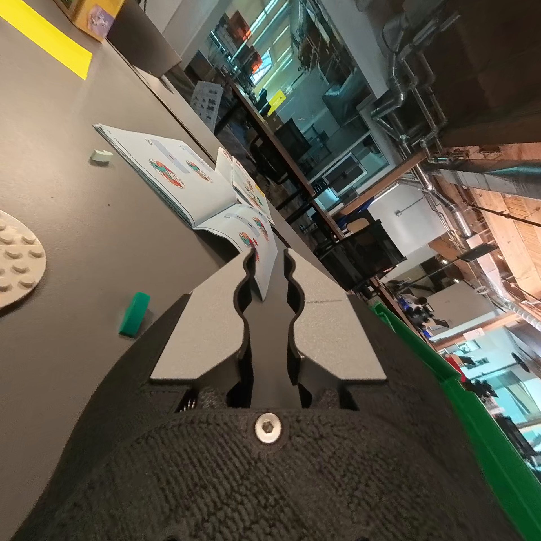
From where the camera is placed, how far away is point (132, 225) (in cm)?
17.9

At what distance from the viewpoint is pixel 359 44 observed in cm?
379.4

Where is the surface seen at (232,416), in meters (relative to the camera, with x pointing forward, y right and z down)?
(0.052, -0.009, 0.034)

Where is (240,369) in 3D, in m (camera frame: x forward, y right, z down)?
(0.073, -0.010, 0.032)

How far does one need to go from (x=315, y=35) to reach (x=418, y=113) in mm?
2859

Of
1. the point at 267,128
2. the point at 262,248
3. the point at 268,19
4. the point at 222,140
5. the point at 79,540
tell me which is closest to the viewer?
the point at 79,540

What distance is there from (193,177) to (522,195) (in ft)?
13.456

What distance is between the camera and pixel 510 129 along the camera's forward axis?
2782 mm

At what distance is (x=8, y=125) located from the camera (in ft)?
0.478

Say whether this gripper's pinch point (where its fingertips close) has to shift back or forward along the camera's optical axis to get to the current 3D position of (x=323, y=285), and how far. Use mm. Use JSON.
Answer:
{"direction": "back", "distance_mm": 53}

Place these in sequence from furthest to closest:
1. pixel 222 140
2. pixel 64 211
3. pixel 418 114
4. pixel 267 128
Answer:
pixel 418 114, pixel 222 140, pixel 267 128, pixel 64 211

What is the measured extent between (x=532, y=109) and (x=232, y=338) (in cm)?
453.7

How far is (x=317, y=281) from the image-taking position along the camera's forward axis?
103 millimetres

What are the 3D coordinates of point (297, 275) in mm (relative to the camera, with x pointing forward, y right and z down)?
(107, 13, 2)

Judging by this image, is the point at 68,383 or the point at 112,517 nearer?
the point at 112,517

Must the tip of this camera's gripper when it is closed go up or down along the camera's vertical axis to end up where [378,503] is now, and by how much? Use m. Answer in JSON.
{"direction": "down", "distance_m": 0.055}

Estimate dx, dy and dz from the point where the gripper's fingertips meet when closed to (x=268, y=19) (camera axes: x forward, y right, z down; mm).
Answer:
(4757, -33, -5427)

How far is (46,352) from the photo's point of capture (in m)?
0.099

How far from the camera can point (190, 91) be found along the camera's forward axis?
3.720 meters

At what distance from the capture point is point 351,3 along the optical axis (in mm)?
3603

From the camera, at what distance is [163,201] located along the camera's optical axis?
0.233m

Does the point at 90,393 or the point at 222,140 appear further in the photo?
the point at 222,140

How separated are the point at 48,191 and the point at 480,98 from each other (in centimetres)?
518.6

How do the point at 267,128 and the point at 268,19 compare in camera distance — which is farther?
the point at 268,19

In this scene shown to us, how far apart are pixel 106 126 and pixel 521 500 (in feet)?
1.953

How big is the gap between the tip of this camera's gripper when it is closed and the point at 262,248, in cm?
17.0

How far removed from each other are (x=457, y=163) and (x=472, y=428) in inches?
197.55
